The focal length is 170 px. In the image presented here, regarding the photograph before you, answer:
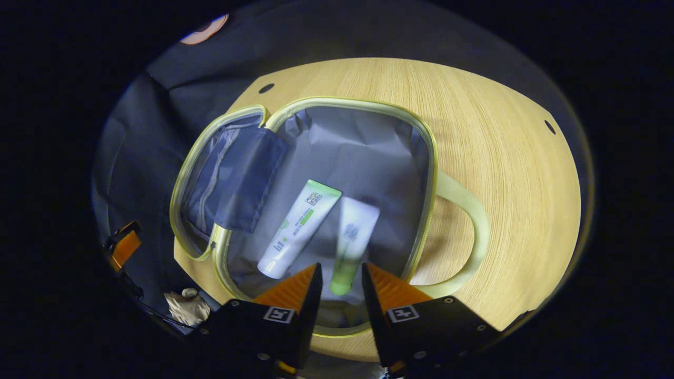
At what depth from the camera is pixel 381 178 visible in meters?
0.217

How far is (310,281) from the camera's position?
0.110 m

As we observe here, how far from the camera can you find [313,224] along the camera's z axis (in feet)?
0.669

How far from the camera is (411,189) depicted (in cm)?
19.8

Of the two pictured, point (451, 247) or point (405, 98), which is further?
point (405, 98)

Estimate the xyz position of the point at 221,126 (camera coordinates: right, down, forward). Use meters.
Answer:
(-0.264, -0.176, 0.290)

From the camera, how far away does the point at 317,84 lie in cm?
32.4

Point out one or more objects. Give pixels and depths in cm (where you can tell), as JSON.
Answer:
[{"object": "suitcase", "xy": [316, 173], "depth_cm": 24.6}, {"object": "tabletop", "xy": [505, 158]}]

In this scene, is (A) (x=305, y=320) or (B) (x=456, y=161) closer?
(A) (x=305, y=320)

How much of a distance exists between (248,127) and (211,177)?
0.438 feet

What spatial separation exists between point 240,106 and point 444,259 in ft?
2.136

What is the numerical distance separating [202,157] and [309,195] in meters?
0.295

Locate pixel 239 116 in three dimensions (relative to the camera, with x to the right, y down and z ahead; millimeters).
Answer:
(-197, -177, 266)

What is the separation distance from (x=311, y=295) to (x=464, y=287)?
20.6 cm

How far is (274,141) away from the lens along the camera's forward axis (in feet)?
0.747

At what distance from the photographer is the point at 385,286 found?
0.099 meters

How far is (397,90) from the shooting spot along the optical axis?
0.855ft
